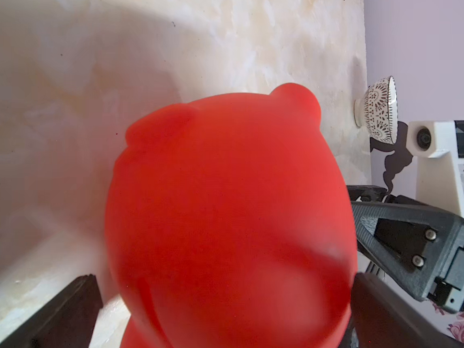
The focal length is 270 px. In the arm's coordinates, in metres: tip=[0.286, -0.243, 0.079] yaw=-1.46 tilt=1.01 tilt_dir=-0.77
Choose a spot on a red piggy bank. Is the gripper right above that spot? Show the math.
Red piggy bank: at (230, 220)
Where the gripper would land: (221, 291)
Offset right in the image ≈ -0.010 m (as if seen from straight overhead; perspective puts the point's pixel right of the landing spot)
Offset up in the image ≈ 0.025 m
Image right, in the arm's axes = (cos(yaw), sin(yaw)) = (cos(-1.46), sin(-1.46)) = (0.111, -0.994)
Image up, in the arm's axes = (-sin(yaw), cos(yaw)) = (0.994, 0.111)
Move = offset right × image right + offset up × image up = -0.010 × (0.111, -0.994) + 0.025 × (0.994, 0.111) = (0.024, 0.013) m
Goal = tip + move = (0.286, -0.243) + (0.024, 0.013) = (0.310, -0.230) m
Distance to move = √(0.024² + 0.013²) = 0.027 m
Lined up (within 0.02 m)? 0.027 ≥ 0.02, so no
